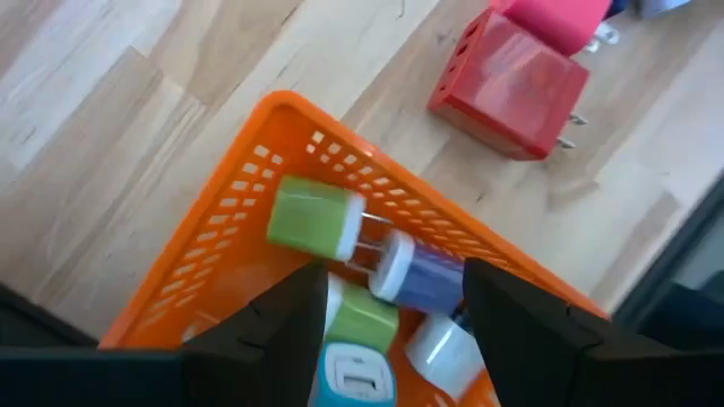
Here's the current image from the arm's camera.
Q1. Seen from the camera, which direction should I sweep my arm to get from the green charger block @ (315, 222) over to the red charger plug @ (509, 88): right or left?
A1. right

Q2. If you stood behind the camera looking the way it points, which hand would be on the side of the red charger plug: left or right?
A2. right

